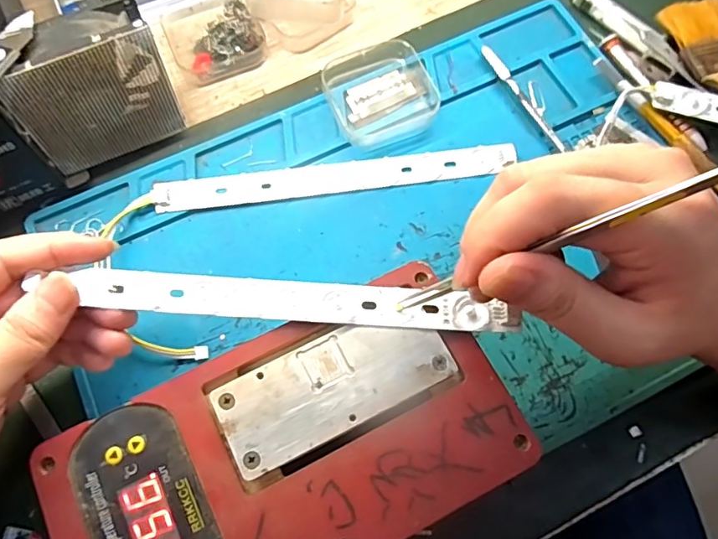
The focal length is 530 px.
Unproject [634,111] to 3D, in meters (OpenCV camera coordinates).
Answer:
(0.170, -0.098, 0.343)

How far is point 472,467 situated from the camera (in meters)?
0.218

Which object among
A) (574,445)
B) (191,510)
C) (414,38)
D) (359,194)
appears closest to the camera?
(191,510)

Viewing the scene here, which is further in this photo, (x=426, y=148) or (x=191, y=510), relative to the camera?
(x=426, y=148)

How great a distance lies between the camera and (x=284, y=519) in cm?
20.6

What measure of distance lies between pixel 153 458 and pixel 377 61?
0.896ft

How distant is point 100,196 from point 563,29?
0.322 m

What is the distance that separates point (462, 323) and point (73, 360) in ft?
0.597

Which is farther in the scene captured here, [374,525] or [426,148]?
[426,148]

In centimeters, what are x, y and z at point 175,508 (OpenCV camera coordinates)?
(-7.4, 9.6, 20.6)

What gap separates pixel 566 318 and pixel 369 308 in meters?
0.082

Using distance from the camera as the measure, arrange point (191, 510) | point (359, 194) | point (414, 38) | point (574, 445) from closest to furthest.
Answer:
point (191, 510), point (574, 445), point (359, 194), point (414, 38)

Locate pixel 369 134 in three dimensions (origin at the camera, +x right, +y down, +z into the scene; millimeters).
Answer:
(6, -83, 326)

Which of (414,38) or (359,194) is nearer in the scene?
(359,194)

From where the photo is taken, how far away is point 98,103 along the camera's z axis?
0.274 m

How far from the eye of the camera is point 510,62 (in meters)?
0.360

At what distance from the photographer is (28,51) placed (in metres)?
0.243

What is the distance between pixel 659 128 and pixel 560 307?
21.4cm

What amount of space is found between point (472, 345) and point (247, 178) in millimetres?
167

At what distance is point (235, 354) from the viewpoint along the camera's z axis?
0.229 meters

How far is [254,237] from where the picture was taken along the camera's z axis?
30.9cm

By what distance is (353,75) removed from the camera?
1.133 feet

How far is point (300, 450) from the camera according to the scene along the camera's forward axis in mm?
212
